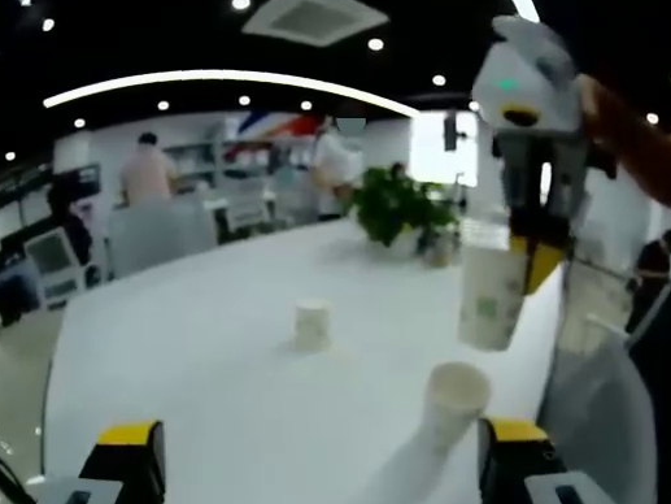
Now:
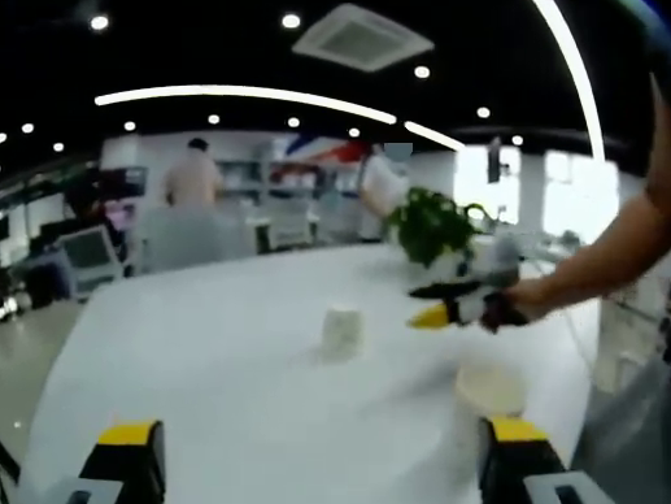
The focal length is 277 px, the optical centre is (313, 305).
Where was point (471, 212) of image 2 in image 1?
[429, 191]
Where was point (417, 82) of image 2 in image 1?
[370, 54]
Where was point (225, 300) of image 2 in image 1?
[195, 301]
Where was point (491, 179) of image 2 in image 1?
[448, 147]
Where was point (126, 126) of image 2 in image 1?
[76, 124]
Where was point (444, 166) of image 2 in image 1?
[399, 134]
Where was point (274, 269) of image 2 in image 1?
[239, 259]
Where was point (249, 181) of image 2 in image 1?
[203, 163]
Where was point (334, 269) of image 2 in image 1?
[297, 254]
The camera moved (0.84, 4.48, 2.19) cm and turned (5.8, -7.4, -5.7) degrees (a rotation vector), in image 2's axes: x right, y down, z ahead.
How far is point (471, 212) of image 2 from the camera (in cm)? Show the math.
Match in image 1: (429, 191)
Lens distortion: too large to triangulate
Depth by eye ≈ 70.9 cm
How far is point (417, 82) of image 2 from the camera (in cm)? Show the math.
Match in image 1: (370, 54)
Lens distortion: too large to triangulate
Depth by eye ≈ 291.9 cm
